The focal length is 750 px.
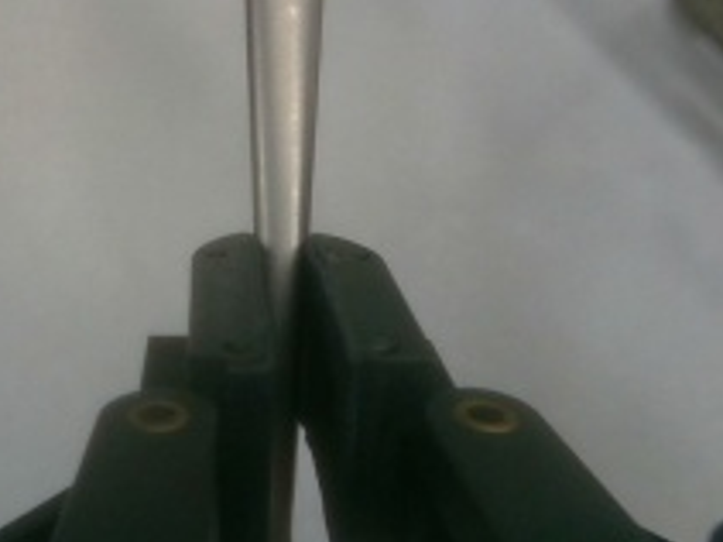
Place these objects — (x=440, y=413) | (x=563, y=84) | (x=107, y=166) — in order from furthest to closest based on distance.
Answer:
(x=563, y=84)
(x=107, y=166)
(x=440, y=413)

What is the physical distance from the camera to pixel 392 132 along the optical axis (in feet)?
0.605

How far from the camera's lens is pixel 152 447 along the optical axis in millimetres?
62

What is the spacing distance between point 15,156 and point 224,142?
0.051 m

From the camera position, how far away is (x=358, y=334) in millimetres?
77

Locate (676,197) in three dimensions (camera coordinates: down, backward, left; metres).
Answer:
(-0.018, -0.192, -0.072)

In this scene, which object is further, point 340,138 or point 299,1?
point 340,138

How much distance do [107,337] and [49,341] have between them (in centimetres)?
1.3

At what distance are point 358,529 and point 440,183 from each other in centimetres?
11.8

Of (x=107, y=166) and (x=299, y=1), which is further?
(x=107, y=166)

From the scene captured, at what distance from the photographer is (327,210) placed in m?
0.178

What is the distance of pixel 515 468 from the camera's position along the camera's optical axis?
0.065 m

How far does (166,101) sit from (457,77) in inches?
2.83

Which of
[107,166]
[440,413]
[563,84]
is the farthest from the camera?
[563,84]

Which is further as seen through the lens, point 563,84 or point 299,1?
point 563,84

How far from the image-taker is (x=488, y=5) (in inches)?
7.65

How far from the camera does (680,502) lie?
0.178 m

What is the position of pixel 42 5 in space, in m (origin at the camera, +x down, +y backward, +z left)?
(-0.068, -0.177, 0.081)

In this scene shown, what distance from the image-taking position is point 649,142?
0.193 metres

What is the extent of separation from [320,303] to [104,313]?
97 mm

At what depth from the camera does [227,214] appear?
0.175m

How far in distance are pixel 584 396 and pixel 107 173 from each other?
0.121 m

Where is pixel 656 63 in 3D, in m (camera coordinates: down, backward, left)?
(-0.051, -0.198, -0.070)
